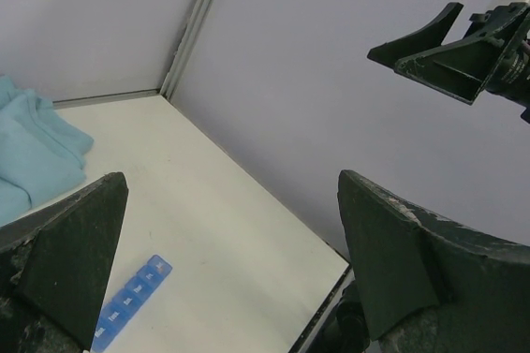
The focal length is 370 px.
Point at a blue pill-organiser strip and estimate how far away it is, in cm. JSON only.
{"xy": [127, 301], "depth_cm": 53.3}
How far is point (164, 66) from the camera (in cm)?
112.1
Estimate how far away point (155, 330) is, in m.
0.541
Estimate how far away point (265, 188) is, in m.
1.033
